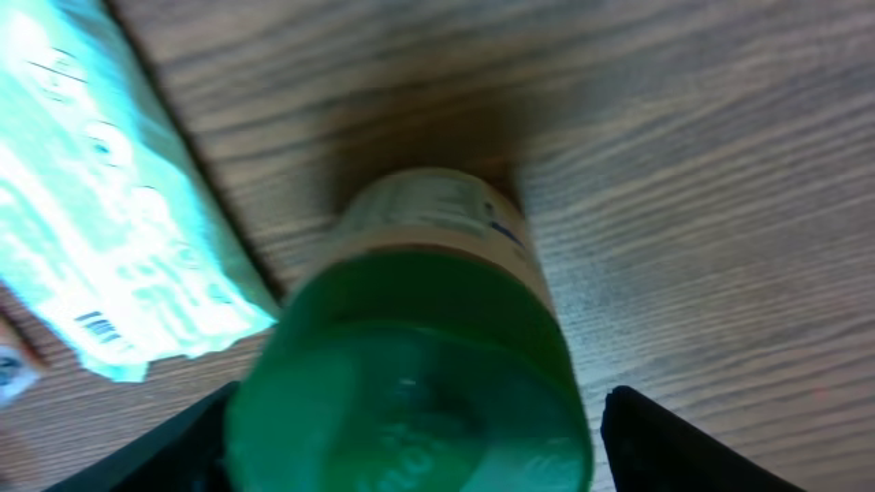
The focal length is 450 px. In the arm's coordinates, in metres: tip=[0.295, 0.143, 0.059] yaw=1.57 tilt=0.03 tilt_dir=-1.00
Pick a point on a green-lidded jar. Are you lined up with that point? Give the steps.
Green-lidded jar: at (408, 391)
Going straight down, the gripper lands at: (439, 262)
Gap right in the image ≈ -0.003 m
Gap up in the image ≈ 0.023 m (measured parallel to the ground, though from here the point appears below the landing spot)
Image right, in the arm's axes = (cos(yaw), sin(yaw)) = (cos(1.57), sin(1.57)) = (0.001, 1.000)
Image up, in the arm's axes = (-sin(yaw), cos(yaw)) = (-1.000, 0.001)
Move = gap right × image right + gap up × image up = -0.003 × (0.001, 1.000) + 0.023 × (-1.000, 0.001) = (-0.023, -0.003) m
New position = tip + move = (0.295, 0.143) + (-0.023, -0.003) = (0.272, 0.140) m
Length of the move = √((-0.023)² + (-0.003)²) = 0.023 m
Lined up (within 0.02 m)? 0.023 ≥ 0.02, so no
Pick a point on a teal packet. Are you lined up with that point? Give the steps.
Teal packet: at (126, 265)
Going straight down, the gripper lands at: (439, 262)
Gap right in the image ≈ -0.098 m
Gap up in the image ≈ 0.007 m
Image right, in the arm's axes = (cos(yaw), sin(yaw)) = (cos(1.57), sin(1.57)) = (0.001, 1.000)
Image up, in the arm's axes = (-sin(yaw), cos(yaw)) = (-1.000, 0.001)
Move = gap right × image right + gap up × image up = -0.098 × (0.001, 1.000) + 0.007 × (-1.000, 0.001) = (-0.007, -0.098) m
New position = tip + move = (0.295, 0.143) + (-0.007, -0.098) = (0.288, 0.045) m
Length of the move = √((-0.007)² + (-0.098)²) = 0.098 m
Lined up (within 0.02 m)? 0.098 ≥ 0.02, so no
